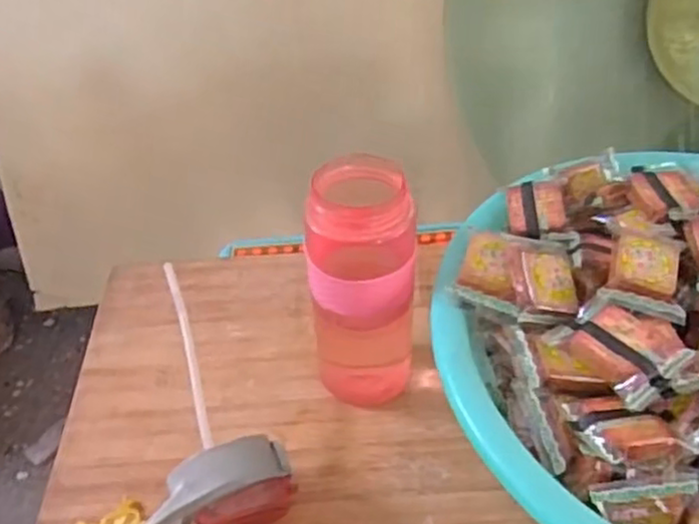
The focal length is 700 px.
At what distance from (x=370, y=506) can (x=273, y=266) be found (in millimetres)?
268

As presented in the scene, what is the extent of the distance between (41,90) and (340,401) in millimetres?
814

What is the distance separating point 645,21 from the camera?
1.130 metres

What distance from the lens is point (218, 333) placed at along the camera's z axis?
611 mm

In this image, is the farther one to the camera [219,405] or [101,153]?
[101,153]

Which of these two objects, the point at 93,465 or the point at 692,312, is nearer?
the point at 692,312

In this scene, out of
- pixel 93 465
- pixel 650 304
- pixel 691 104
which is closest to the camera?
pixel 650 304

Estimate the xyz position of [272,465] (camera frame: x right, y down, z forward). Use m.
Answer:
(-0.050, 0.132, 0.461)

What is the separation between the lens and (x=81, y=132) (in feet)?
3.690

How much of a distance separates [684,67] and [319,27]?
60.5cm

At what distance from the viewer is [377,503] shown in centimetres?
48.8

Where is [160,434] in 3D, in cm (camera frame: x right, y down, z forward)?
(-14.3, 13.1, 54.1)

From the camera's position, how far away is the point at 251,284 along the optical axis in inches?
25.95

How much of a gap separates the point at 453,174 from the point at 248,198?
351mm

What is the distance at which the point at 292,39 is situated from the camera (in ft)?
3.783

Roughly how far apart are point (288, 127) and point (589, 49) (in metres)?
0.523

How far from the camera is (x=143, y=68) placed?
1.128 meters

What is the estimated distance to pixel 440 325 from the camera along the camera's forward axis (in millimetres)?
431

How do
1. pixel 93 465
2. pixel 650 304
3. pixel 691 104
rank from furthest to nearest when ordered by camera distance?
pixel 691 104 → pixel 93 465 → pixel 650 304

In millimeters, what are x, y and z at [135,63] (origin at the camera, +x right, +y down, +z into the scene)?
(-341, -317, 1124)

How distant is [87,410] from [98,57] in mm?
734

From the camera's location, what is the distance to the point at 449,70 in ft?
3.742

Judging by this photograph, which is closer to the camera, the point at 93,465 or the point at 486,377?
the point at 486,377
